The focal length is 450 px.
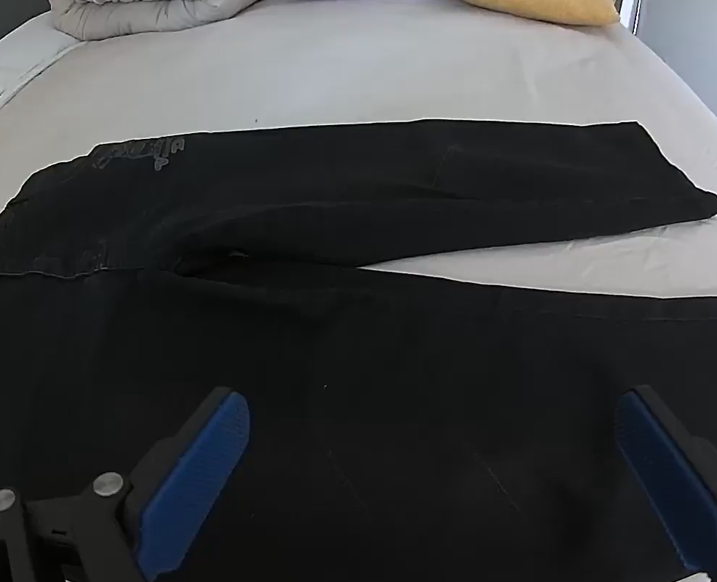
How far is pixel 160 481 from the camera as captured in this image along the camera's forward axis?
0.079m

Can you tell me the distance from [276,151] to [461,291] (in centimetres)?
24.9

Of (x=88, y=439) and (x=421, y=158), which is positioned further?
(x=421, y=158)

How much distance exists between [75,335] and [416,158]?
34.1 centimetres

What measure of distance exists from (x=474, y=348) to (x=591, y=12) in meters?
0.975

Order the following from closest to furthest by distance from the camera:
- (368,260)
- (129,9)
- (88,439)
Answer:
(88,439), (368,260), (129,9)

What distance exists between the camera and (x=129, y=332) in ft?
1.000

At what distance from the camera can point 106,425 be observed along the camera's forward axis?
256 mm

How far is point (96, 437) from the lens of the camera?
0.250 meters

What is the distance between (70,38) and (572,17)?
166.9 centimetres

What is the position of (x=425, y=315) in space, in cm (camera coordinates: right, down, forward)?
(4.5, 1.7, 30.4)

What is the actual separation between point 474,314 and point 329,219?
130 millimetres

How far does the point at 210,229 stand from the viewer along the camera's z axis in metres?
0.342

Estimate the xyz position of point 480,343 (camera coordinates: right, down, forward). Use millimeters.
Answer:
(79, 35, 289)

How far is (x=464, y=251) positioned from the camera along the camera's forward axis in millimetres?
352

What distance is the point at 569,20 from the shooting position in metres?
0.845

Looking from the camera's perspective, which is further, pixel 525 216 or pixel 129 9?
pixel 129 9

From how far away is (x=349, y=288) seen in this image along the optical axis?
31.8 centimetres

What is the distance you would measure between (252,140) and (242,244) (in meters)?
0.176

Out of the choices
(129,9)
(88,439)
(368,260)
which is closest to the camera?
(88,439)

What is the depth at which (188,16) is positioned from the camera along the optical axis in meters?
1.061

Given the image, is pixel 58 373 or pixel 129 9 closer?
pixel 58 373

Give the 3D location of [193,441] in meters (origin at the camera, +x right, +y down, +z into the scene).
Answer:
(-0.037, 0.033, 0.092)
